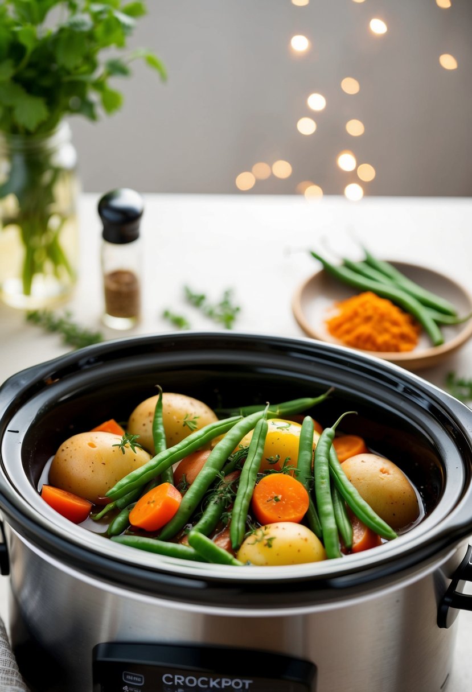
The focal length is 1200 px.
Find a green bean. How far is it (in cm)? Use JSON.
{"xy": [326, 490], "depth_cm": 76.9}
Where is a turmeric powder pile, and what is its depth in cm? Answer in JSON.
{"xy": [374, 324], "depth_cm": 109.9}
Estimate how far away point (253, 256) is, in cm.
127.8
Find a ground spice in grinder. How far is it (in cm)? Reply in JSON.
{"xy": [122, 256], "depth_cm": 113.2}
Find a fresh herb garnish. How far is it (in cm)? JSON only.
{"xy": [64, 328], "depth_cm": 115.2}
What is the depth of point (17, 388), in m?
0.801
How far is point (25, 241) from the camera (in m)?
1.147
